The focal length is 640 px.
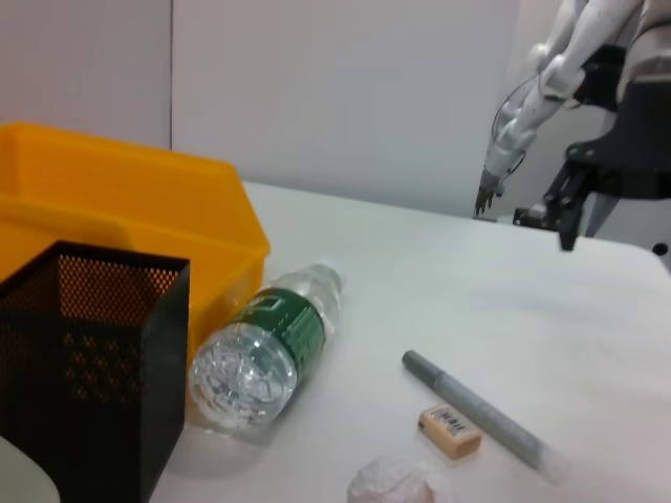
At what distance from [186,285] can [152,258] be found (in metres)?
0.024

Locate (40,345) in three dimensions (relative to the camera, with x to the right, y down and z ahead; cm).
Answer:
(-12.2, 3.9, 27.2)

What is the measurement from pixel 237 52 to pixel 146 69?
4.52 inches

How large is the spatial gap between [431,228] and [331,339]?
288mm

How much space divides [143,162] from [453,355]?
0.894 feet

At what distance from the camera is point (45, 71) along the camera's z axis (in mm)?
558

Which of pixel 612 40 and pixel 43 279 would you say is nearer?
pixel 43 279

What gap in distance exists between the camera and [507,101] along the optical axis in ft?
6.416

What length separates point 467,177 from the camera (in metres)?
0.821

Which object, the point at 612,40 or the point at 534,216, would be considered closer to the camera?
the point at 612,40

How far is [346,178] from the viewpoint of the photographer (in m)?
0.837

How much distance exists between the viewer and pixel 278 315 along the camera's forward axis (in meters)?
0.389

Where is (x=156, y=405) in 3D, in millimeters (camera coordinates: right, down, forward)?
(-82, 73, 308)

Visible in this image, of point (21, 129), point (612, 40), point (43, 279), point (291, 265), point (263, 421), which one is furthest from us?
point (612, 40)

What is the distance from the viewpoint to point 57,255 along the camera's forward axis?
1.098 ft

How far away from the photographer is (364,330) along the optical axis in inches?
19.78

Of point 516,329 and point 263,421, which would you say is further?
point 516,329

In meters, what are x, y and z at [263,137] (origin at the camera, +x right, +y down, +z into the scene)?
(-0.084, -0.151, 0.829)

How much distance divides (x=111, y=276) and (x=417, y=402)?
0.210 metres

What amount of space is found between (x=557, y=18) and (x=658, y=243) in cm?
77.4

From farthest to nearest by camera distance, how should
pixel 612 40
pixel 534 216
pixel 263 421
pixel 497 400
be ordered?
pixel 534 216
pixel 612 40
pixel 497 400
pixel 263 421

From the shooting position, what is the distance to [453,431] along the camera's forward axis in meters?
0.377

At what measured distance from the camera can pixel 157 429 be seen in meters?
0.317
